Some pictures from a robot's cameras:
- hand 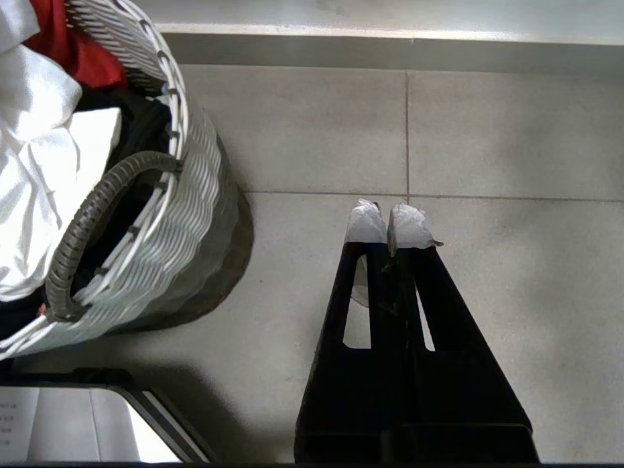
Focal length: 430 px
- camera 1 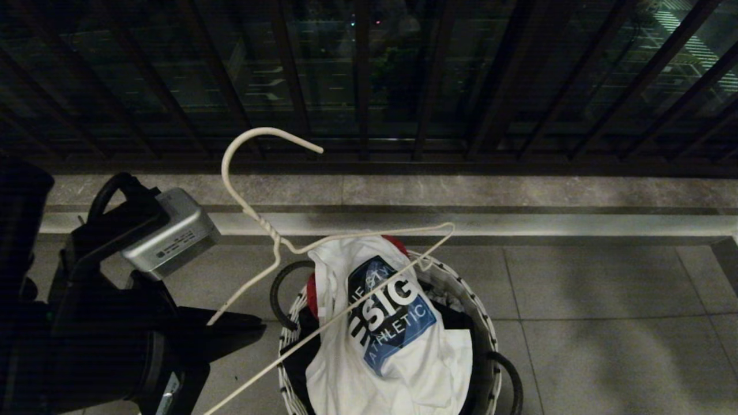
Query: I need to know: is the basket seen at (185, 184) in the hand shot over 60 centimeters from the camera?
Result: no
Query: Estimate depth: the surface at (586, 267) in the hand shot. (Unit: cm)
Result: From the lens, the surface at (586, 267) in the hand shot is about 65.3 centimeters away.
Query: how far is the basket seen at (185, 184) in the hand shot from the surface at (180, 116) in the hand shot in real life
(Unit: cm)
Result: From the surface at (180, 116) in the hand shot to the basket seen at (185, 184) in the hand shot it is 5.8 centimeters.
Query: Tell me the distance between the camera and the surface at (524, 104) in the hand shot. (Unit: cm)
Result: The distance between the lens and the surface at (524, 104) in the hand shot is 72.8 centimeters.
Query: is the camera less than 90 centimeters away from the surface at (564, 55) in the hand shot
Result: yes
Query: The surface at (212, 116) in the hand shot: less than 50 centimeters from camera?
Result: no
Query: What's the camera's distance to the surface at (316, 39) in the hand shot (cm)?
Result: Measured from the camera, the surface at (316, 39) in the hand shot is 71.5 centimeters away.
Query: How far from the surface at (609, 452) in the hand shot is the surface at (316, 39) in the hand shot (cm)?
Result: The Euclidean distance from the surface at (316, 39) in the hand shot to the surface at (609, 452) in the hand shot measures 76.9 centimeters.
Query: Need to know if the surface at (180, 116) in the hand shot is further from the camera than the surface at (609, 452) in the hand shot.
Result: no
